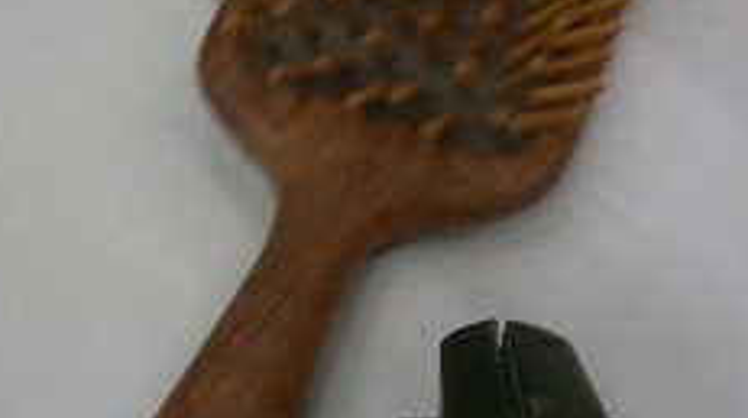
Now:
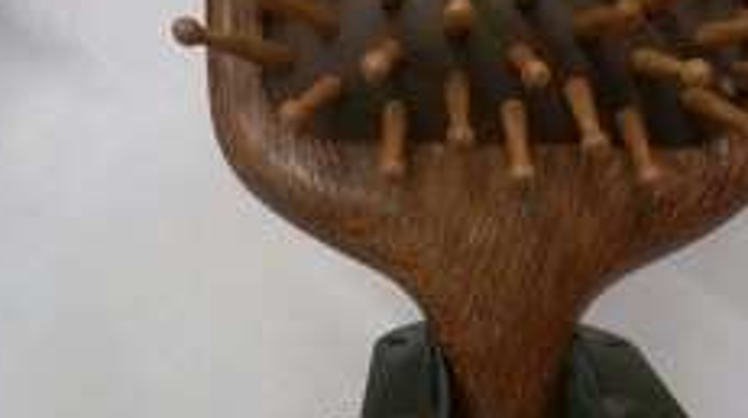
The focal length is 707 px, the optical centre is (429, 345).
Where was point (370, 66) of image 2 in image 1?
moved
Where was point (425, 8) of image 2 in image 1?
moved
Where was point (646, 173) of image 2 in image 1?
moved
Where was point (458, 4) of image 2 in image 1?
moved
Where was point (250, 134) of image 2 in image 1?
moved
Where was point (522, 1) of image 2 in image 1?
moved
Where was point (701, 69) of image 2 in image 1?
moved
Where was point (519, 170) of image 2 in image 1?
moved
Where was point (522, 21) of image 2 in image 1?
moved
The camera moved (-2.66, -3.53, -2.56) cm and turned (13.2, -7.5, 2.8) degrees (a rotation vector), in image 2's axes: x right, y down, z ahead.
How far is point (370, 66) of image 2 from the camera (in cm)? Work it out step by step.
In image 1: it moved, so can't triangulate
Depth ~ 7.9 cm
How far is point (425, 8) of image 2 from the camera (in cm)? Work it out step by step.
In image 1: it moved, so can't triangulate
Depth ~ 8.2 cm
